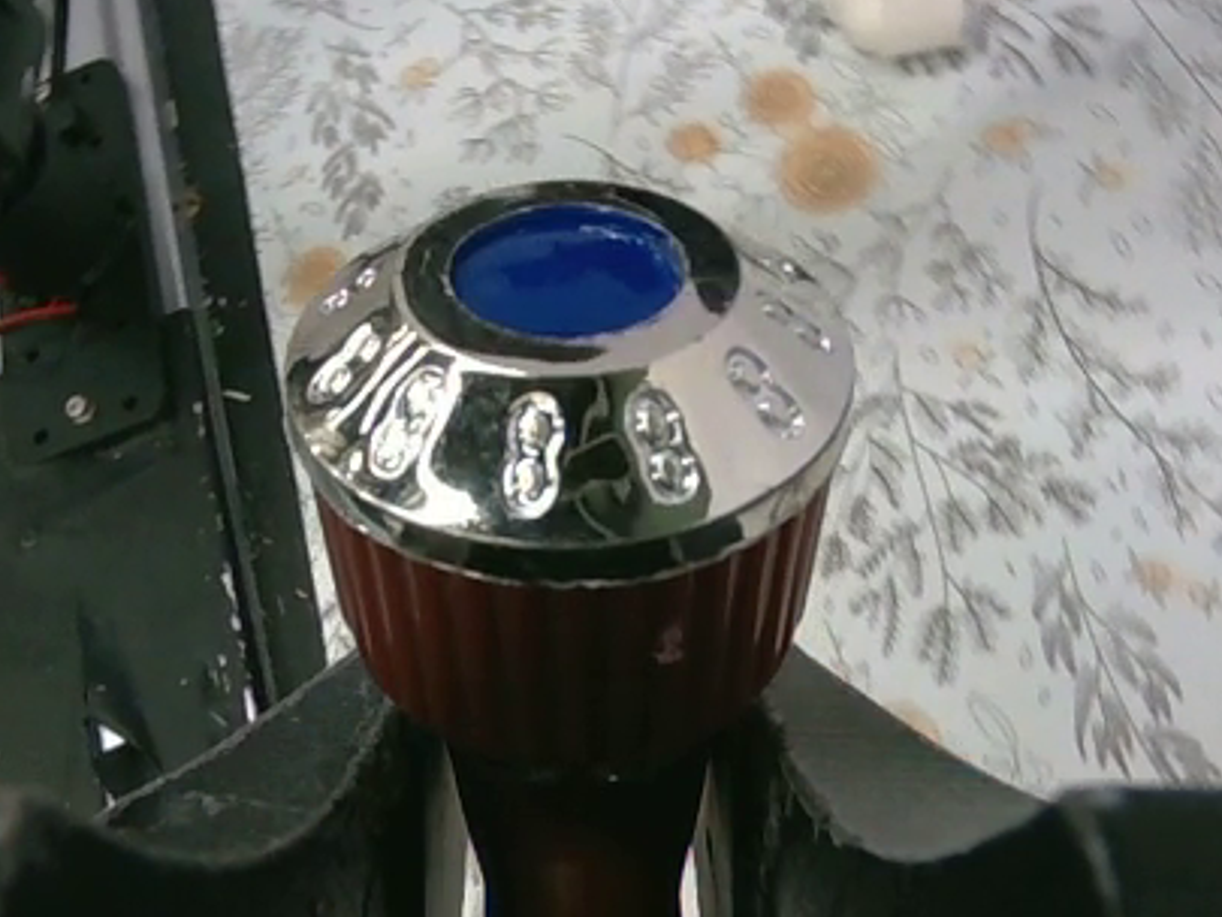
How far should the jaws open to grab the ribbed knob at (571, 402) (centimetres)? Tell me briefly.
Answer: The width of the ribbed knob at (571, 402) is 3.7 cm.
